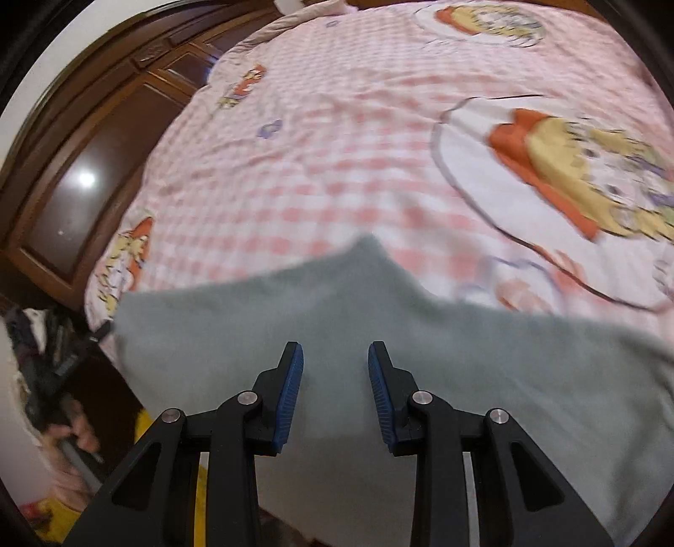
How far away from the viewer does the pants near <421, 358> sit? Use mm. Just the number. 136
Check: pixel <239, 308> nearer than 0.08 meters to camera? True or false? False.
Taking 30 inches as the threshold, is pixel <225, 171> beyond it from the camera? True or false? False.
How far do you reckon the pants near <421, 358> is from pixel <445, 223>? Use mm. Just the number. 97
